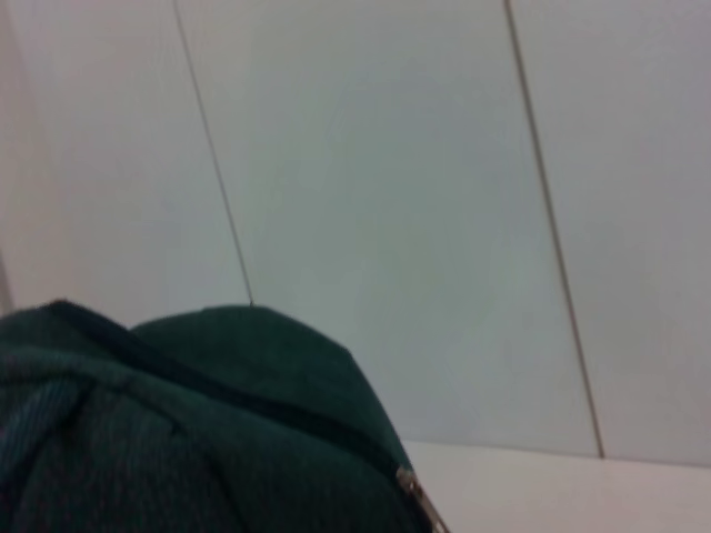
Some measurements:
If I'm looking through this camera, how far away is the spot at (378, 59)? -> About 0.538 metres from the camera.
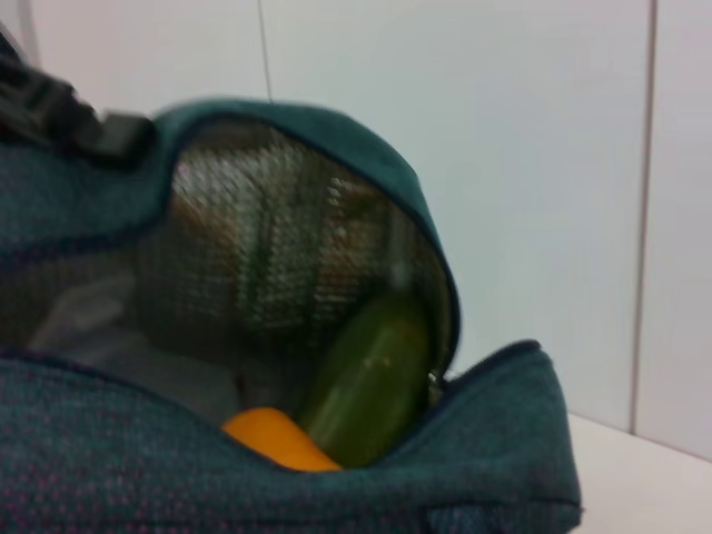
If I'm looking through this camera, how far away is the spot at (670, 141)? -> About 0.349 metres from the camera.
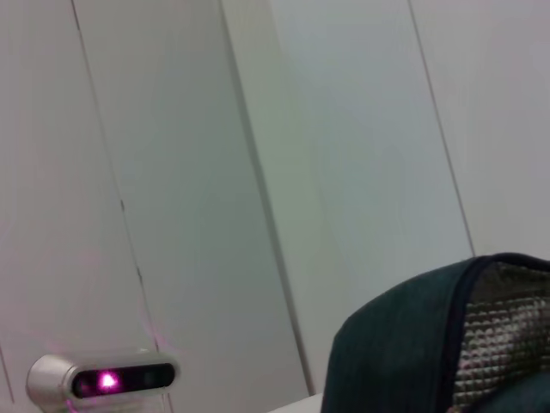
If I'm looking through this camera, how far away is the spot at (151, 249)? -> About 1.310 metres from the camera.
